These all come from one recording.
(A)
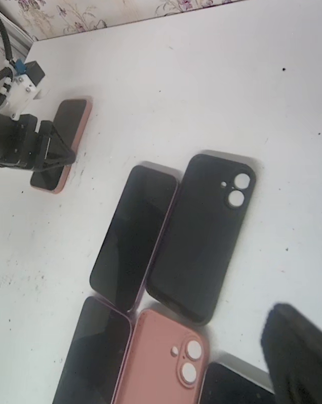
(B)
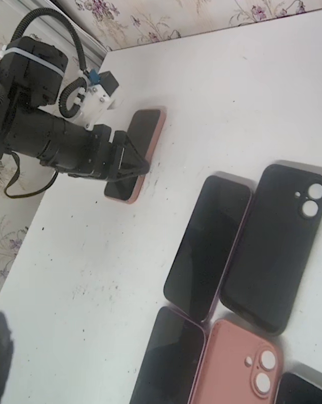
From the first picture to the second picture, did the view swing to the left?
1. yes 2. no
1.
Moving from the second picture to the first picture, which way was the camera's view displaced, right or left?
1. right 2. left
1.
